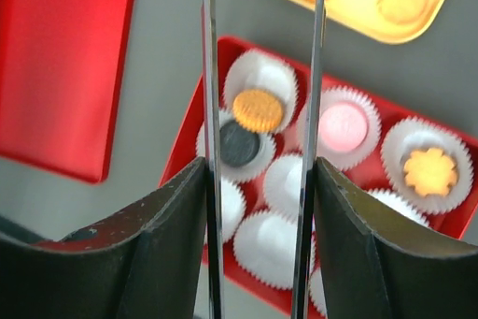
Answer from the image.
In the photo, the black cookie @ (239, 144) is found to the left of the gripper.
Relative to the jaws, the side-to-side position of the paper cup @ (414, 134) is 5.1 inches to the right.
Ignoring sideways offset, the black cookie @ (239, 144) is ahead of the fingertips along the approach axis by 5.2 inches.
